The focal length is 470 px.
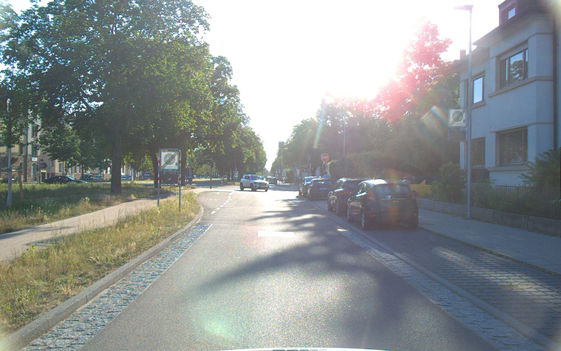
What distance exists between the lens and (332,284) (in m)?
7.04

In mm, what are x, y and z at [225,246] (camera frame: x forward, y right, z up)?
(10438, -1317, -1558)

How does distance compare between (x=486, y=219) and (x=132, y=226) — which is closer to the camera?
(x=132, y=226)

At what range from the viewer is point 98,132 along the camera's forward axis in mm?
23840

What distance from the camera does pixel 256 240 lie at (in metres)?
11.6

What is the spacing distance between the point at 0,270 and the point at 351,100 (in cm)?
4533

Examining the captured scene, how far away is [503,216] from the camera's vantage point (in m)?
14.5

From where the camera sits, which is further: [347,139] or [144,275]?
[347,139]

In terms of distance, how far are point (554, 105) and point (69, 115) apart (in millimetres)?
22334

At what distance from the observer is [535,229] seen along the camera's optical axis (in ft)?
41.9

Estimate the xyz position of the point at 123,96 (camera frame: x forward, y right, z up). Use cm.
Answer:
(2082, -715, 319)

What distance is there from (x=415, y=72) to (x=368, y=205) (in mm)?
22554

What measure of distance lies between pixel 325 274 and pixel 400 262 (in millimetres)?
2154

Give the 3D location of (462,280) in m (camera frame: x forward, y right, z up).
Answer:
(7.37, 2.76, -1.61)

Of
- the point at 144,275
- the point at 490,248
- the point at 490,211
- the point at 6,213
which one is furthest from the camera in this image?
the point at 490,211

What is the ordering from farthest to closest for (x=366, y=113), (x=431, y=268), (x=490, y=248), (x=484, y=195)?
(x=366, y=113), (x=484, y=195), (x=490, y=248), (x=431, y=268)

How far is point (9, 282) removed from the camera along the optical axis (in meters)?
6.22

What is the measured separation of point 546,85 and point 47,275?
1670 cm

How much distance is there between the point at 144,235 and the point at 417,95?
26.9 meters

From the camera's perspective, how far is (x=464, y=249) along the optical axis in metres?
10.3

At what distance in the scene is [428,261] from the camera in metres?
9.06

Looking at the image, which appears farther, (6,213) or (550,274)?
(6,213)

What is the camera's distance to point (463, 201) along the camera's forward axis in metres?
19.0
